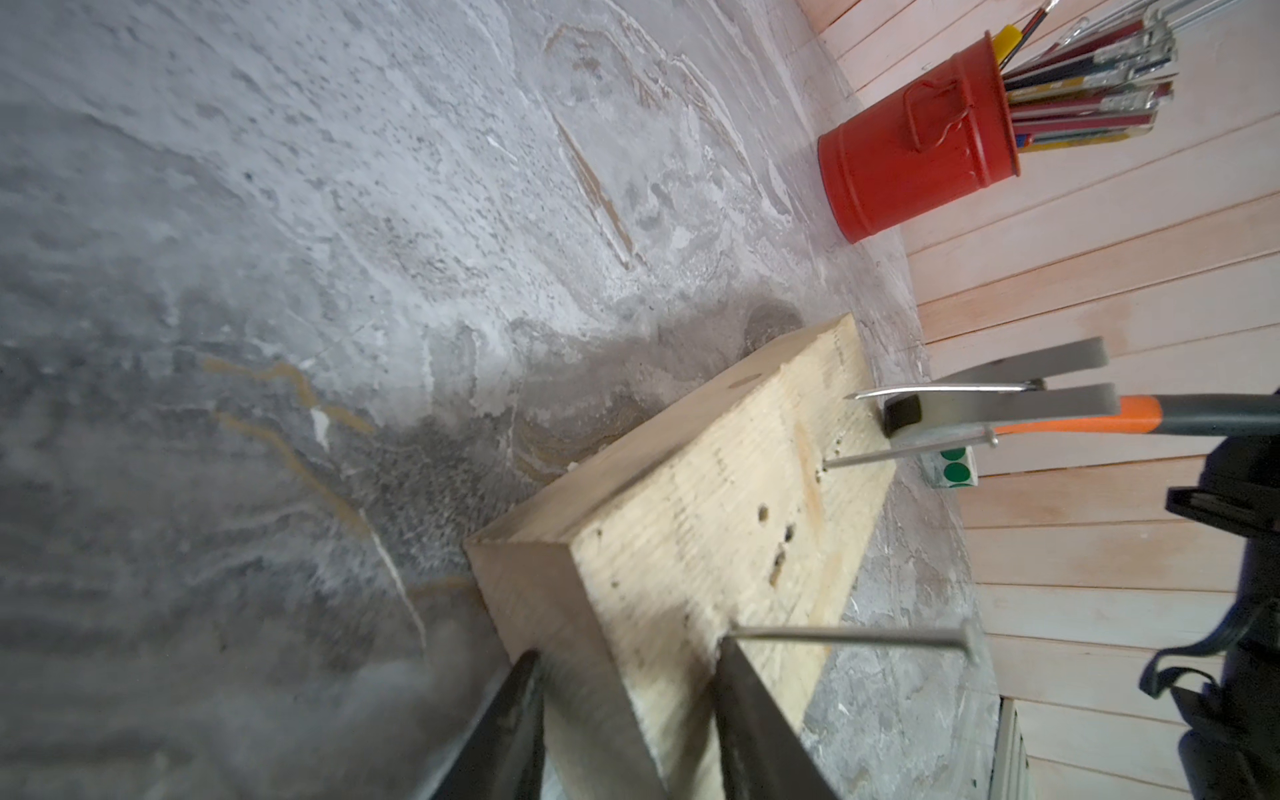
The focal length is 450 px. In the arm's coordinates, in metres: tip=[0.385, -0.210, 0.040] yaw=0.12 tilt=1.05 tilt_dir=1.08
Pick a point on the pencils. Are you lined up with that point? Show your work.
Pencils: pixel (1081, 75)
Spot straight below the gripper: (629, 662)
Gap right in the image ≈ 0.244 m
Gap up in the image ≈ 0.270 m
Image right, in the arm's axes = (cos(yaw), sin(yaw)) = (cos(0.12), sin(0.12)) = (0.993, 0.120)
Image up, in the arm's axes = (-sin(yaw), cos(yaw)) = (-0.120, 0.993)
Move = gap right · image right + gap up · image up = 0.244 · (0.993, 0.120) + 0.270 · (-0.120, 0.993) = (0.210, 0.297) m
New position = tip + move = (0.385, -0.210) + (0.210, 0.297) = (0.595, 0.087) m
Length of the move = √(0.210² + 0.297²) = 0.364 m
Lined up (within 0.02 m)? 0.364 ≥ 0.02, so no
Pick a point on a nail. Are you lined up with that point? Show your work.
Nail: pixel (941, 391)
Spot straight below the gripper: (629, 662)
Gap right in the image ≈ 0.171 m
Gap up in the image ≈ 0.091 m
Image right, in the arm's axes = (cos(yaw), sin(yaw)) = (cos(0.12), sin(0.12)) = (0.993, 0.120)
Image up, in the arm's axes = (-sin(yaw), cos(yaw)) = (-0.120, 0.993)
Move = gap right · image right + gap up · image up = 0.171 · (0.993, 0.120) + 0.091 · (-0.120, 0.993) = (0.159, 0.111) m
New position = tip + move = (0.385, -0.210) + (0.159, 0.111) = (0.544, -0.099) m
Length of the move = √(0.159² + 0.111²) = 0.194 m
Lined up (within 0.02 m)? 0.194 ≥ 0.02, so no
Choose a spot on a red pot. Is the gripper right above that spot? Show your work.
Red pot: pixel (915, 141)
Spot straight below the gripper: (629, 662)
Gap right in the image ≈ 0.239 m
Gap up in the image ≈ 0.282 m
Image right, in the arm's axes = (cos(yaw), sin(yaw)) = (cos(0.12), sin(0.12)) = (0.993, 0.120)
Image up, in the arm's axes = (-sin(yaw), cos(yaw)) = (-0.120, 0.993)
Move = gap right · image right + gap up · image up = 0.239 · (0.993, 0.120) + 0.282 · (-0.120, 0.993) = (0.203, 0.309) m
New position = tip + move = (0.385, -0.210) + (0.203, 0.309) = (0.588, 0.099) m
Length of the move = √(0.203² + 0.309²) = 0.370 m
Lined up (within 0.02 m)? 0.370 ≥ 0.02, so no
